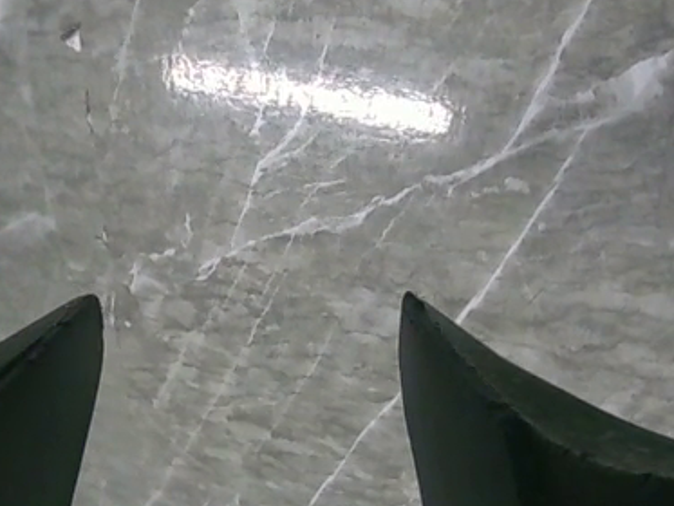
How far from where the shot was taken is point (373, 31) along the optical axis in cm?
25.9

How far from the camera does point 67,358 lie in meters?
0.12

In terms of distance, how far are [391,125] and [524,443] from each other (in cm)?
20.7

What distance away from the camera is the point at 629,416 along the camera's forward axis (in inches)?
11.80

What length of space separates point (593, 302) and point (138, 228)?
213 mm

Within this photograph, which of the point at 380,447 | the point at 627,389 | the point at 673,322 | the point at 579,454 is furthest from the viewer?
the point at 380,447

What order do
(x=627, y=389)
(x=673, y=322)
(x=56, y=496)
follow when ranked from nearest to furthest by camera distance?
(x=56, y=496)
(x=673, y=322)
(x=627, y=389)

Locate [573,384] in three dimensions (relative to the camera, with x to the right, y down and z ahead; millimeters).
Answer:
(96, 53, 302)

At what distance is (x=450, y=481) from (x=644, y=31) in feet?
0.58

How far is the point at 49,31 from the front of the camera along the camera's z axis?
0.31 meters

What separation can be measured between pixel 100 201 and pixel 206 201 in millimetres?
66

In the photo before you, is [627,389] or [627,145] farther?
[627,389]

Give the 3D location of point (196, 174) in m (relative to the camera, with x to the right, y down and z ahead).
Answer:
(-0.065, -0.036, 0.322)

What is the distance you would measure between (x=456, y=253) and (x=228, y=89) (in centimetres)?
11.6

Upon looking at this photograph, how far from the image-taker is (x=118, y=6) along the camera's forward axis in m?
0.29

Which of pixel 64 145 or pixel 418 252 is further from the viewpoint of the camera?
pixel 64 145

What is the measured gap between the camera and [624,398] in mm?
297

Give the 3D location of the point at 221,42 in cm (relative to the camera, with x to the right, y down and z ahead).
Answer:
(-4.7, -8.6, 28.3)

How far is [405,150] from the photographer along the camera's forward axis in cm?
27.7

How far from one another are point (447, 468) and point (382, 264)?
200mm

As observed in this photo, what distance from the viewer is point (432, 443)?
120 mm

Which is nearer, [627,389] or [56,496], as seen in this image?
[56,496]

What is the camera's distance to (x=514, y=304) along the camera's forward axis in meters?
0.29
